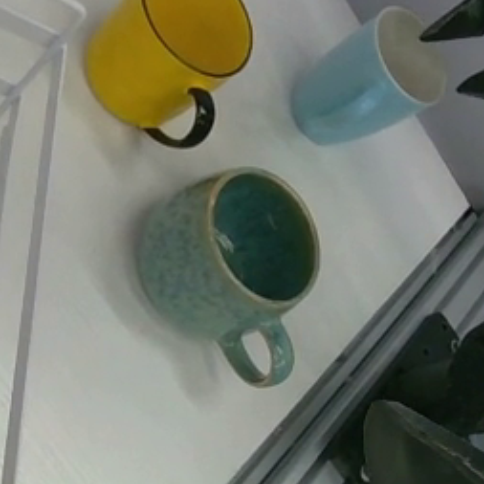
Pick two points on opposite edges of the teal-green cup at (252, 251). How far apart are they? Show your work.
Actual size ≈ 11.4 cm
Opposite edges: (189, 332), (297, 195)
Apparent size = √((297 − 189)² + (332 − 195)²) = 174 px
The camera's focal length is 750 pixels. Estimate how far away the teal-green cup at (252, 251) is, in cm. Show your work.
Depth = focal length × actual size ÷ apparent size = 750 × 11.4 ÷ 174 = 49.1 cm
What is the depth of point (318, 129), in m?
0.620
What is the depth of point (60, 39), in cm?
38.7
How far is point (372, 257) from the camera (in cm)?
65.2
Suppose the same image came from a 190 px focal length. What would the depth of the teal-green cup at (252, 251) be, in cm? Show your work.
Depth = focal length × actual size ÷ apparent size = 190 × 11.4 ÷ 174 = 12.4 cm
